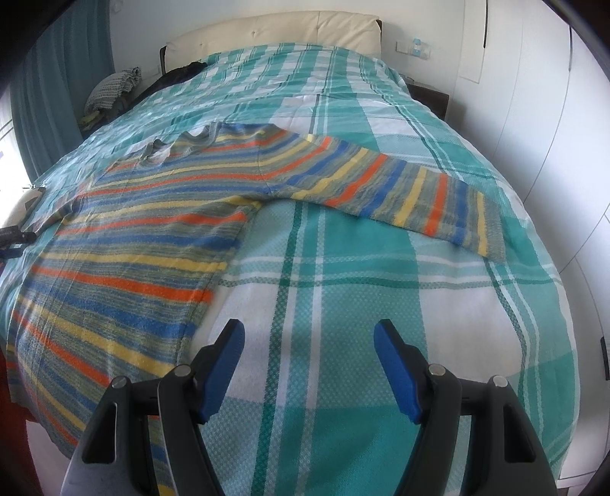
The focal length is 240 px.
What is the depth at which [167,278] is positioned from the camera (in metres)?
0.16

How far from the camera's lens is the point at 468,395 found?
6.0 cm

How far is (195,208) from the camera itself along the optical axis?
20.9 centimetres

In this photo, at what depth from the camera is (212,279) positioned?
16.4 cm

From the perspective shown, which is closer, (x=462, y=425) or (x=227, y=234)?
(x=462, y=425)

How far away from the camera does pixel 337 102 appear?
0.43m

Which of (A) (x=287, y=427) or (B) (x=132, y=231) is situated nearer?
(A) (x=287, y=427)

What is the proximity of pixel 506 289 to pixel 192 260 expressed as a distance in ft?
0.87

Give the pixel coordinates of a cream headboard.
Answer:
[274, 26]

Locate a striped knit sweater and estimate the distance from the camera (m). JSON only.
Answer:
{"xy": [126, 251], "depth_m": 0.177}

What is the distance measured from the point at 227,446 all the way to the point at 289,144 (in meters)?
0.33

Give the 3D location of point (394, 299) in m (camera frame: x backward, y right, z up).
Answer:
(-0.156, 0.060, -0.026)

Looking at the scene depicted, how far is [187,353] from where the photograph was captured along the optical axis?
0.429ft

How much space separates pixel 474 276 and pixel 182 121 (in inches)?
24.47

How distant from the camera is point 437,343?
0.13 m

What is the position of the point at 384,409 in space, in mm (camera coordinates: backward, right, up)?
(-110, 44, -84)

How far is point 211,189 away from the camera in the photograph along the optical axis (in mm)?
231

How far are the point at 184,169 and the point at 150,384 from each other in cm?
28.7

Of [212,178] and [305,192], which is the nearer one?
[305,192]
